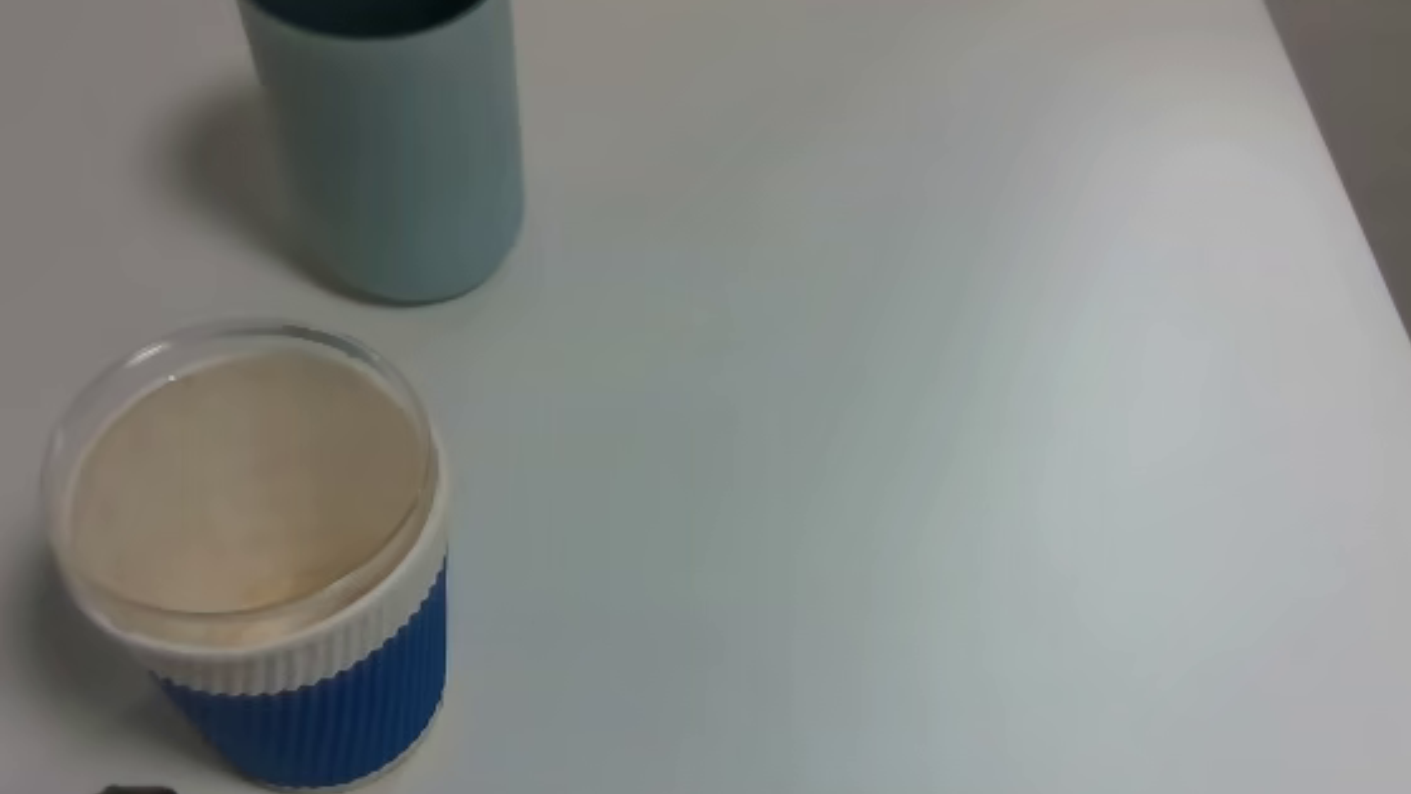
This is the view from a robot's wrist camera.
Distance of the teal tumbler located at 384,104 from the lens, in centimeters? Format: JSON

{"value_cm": 38.1}

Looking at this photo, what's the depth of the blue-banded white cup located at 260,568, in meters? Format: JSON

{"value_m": 0.335}

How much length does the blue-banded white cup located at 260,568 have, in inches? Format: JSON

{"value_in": 3.9}

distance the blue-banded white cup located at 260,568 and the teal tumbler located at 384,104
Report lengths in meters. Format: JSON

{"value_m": 0.123}

